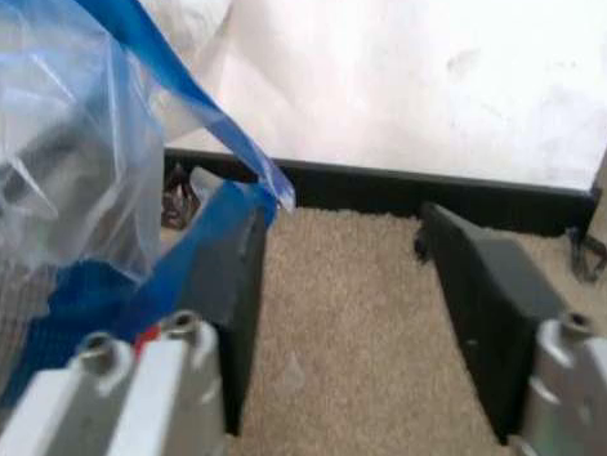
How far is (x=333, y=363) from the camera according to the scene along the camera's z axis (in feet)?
1.366

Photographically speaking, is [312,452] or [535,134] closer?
[312,452]

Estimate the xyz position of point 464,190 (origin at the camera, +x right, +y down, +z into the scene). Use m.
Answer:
(0.196, -0.035, 0.509)

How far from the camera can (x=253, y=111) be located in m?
0.499

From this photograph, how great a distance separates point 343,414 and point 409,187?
9.15 inches

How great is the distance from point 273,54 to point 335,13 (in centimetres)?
7.6

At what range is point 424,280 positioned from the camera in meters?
0.480

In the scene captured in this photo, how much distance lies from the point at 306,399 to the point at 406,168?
0.802 feet

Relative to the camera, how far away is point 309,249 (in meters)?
0.506

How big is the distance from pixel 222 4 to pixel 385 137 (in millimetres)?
215

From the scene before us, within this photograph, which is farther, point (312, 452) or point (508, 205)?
point (508, 205)

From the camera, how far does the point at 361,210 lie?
540mm

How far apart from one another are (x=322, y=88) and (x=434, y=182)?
0.161 m

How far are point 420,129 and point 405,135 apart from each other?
1.8cm

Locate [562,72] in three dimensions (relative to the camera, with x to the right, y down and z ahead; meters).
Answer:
(0.272, -0.122, 0.437)

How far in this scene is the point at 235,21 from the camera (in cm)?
45.1

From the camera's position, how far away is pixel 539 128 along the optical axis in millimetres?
468

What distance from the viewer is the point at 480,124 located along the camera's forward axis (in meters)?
0.473

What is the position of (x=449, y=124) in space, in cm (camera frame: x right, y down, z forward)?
(16.6, -8.8, 47.7)

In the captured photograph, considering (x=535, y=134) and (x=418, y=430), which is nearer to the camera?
(x=418, y=430)

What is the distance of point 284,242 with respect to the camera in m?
0.511
